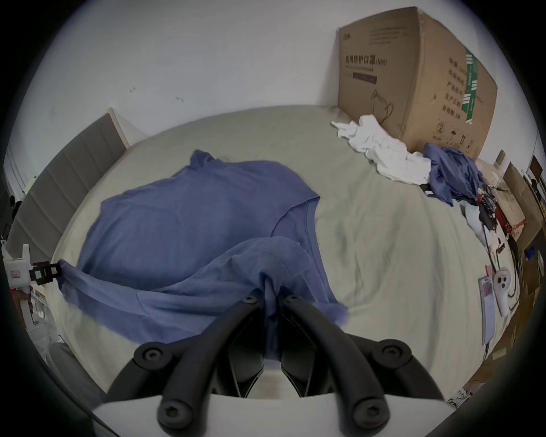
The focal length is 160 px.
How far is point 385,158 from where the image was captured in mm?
311

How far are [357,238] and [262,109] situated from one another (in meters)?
0.816

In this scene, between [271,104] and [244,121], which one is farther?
[271,104]

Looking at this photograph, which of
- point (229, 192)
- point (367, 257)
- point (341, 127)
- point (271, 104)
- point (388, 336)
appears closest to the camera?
point (388, 336)

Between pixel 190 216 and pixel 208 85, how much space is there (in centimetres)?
85.9

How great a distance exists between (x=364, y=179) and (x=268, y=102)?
30.17 inches

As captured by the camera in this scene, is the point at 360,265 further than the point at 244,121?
No

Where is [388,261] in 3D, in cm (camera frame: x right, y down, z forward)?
(17.1, 6.3, 19.4)

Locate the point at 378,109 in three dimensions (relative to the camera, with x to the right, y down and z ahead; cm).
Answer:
(36.3, -37.6, 39.1)

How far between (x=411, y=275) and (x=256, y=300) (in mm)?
236

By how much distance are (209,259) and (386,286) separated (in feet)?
0.842

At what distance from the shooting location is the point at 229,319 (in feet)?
0.216

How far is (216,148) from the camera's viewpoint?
1.513 ft

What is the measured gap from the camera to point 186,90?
0.656 meters

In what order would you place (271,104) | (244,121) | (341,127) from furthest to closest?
(271,104) → (244,121) → (341,127)

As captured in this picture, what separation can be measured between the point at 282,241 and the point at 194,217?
21.0cm

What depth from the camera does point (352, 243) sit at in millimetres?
221

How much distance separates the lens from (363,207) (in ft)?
0.856

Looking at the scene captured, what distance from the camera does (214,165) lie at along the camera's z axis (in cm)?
35.1

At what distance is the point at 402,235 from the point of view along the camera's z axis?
0.215 m

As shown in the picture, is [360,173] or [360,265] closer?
[360,265]

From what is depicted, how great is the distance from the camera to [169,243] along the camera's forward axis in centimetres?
24.7

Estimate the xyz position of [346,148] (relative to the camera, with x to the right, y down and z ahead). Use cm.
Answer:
(20.7, -19.9, 39.9)
